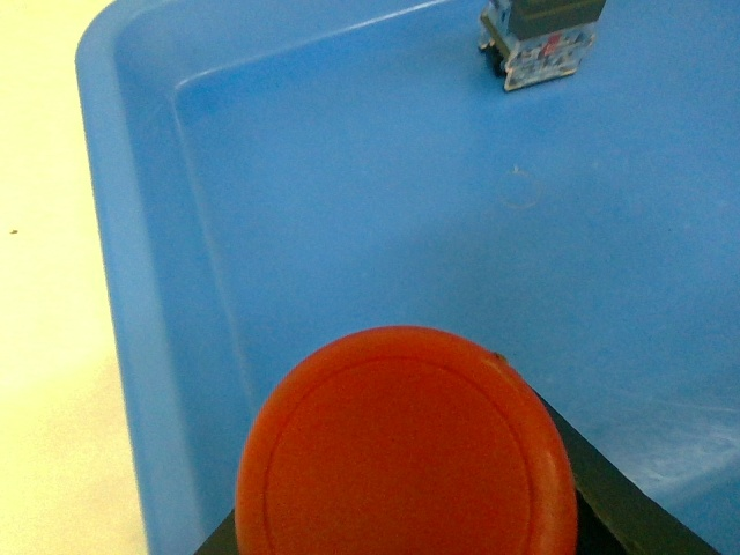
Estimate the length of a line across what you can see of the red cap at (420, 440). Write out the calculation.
True size ≈ 4.3 cm
Opposite edges: (248, 440), (561, 440)
Size in the image = 561 - 248 = 313 px
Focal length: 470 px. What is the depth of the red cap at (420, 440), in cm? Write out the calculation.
Distance from the camera = focal length · true size / size in the image = 470 · 4.3 / 313 = 6.5 cm
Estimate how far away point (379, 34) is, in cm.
20.5
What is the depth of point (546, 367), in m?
0.14
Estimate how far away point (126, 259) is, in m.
0.13
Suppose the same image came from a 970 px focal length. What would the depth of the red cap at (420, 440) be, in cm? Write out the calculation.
Distance from the camera = focal length · true size / size in the image = 970 · 4.3 / 313 = 13.3 cm
